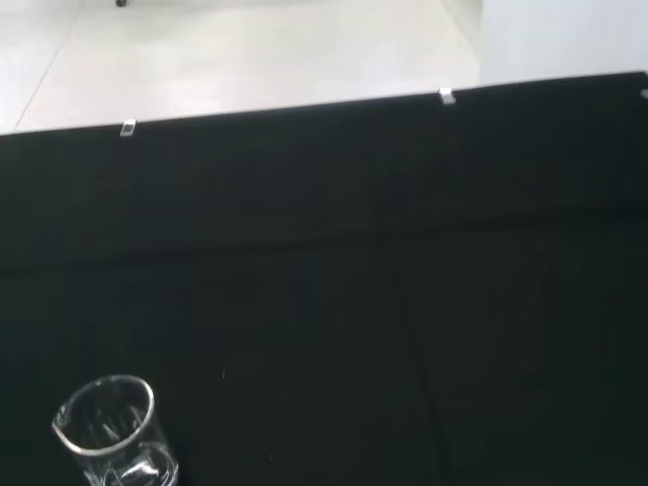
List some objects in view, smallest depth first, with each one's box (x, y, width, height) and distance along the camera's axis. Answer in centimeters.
1. clear glass beaker: [53, 376, 125, 110]; 47.9 cm
2. black tablecloth: [0, 74, 648, 412]; 66.7 cm
3. tablecloth clip: [119, 118, 18, 19]; 97.6 cm
4. tablecloth clip: [438, 87, 18, 18]; 100.9 cm

